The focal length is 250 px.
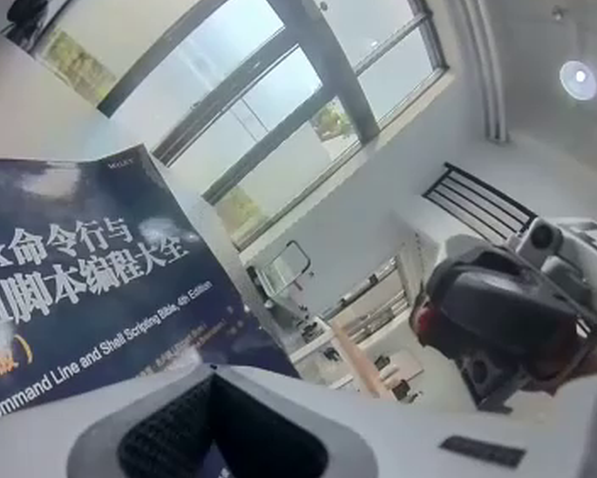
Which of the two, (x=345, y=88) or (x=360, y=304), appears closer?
(x=345, y=88)

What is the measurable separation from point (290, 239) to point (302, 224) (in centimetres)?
26.1

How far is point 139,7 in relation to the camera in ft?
5.162

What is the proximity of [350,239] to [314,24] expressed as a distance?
2889 mm

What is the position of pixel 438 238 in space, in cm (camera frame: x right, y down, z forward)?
(202.5, -1.1, 377.1)

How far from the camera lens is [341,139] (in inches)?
137.05

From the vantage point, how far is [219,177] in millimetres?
2912

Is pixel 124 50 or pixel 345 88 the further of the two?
pixel 345 88

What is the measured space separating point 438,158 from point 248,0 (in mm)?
3517

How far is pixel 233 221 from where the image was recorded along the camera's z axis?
11.088ft

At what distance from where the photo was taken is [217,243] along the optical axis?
55.6 centimetres

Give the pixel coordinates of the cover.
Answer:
[17, 292]

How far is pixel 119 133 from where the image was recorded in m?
0.455

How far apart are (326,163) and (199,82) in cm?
197.4

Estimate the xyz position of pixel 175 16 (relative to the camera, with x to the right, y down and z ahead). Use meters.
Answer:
(-0.985, -2.165, 1.783)

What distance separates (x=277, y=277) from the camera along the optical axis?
3324 millimetres

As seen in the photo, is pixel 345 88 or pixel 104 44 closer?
pixel 104 44

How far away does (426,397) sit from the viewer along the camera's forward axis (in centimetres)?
453.4
